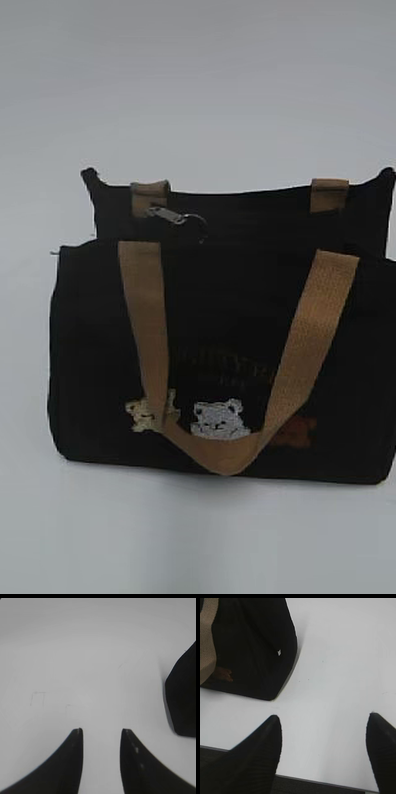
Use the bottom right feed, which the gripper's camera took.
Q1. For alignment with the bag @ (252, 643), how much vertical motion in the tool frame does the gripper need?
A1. Up 0.7 cm.

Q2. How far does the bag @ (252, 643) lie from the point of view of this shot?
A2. Roughly 31.7 cm.

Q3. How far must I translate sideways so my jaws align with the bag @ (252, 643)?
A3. Left 11.0 cm.

